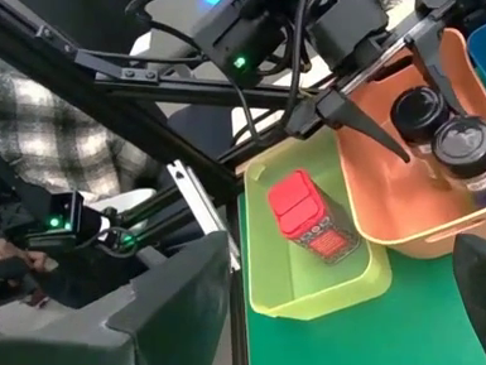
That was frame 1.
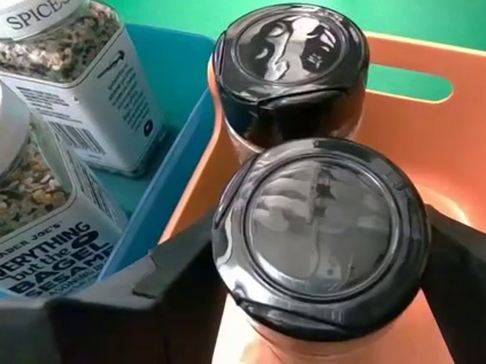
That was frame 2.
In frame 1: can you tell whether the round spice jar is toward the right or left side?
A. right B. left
A
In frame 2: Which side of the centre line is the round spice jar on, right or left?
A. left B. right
A
